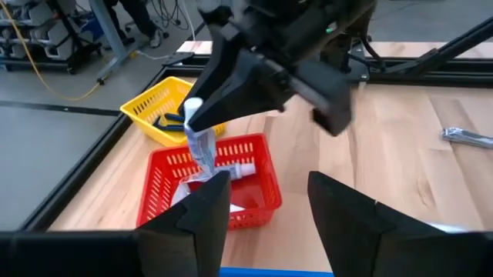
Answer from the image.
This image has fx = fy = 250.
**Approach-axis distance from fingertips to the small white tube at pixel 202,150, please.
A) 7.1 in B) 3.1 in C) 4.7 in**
C

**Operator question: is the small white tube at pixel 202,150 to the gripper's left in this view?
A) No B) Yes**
B

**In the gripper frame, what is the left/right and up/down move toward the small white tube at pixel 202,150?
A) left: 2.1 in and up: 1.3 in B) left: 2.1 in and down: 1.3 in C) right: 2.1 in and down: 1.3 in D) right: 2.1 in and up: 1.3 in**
B

